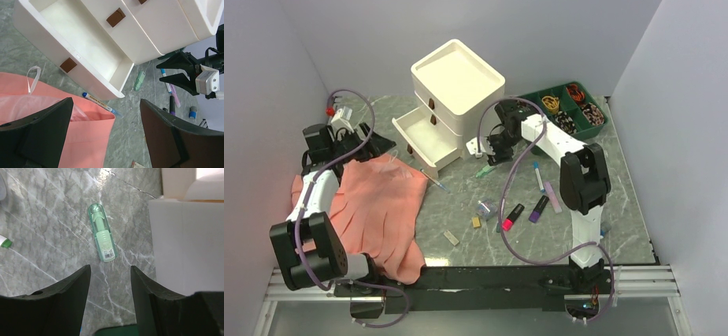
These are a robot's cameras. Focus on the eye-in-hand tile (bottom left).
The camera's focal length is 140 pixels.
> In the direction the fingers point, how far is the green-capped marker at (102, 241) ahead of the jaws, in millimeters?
56
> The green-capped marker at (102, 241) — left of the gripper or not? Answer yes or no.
yes
